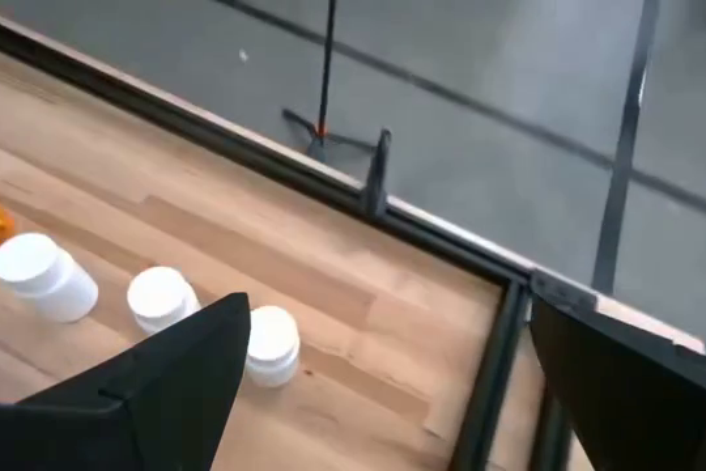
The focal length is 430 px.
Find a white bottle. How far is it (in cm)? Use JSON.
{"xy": [37, 268], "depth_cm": 26.5}
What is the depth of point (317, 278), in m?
0.364
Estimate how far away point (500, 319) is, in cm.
35.3
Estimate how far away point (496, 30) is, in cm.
205.3
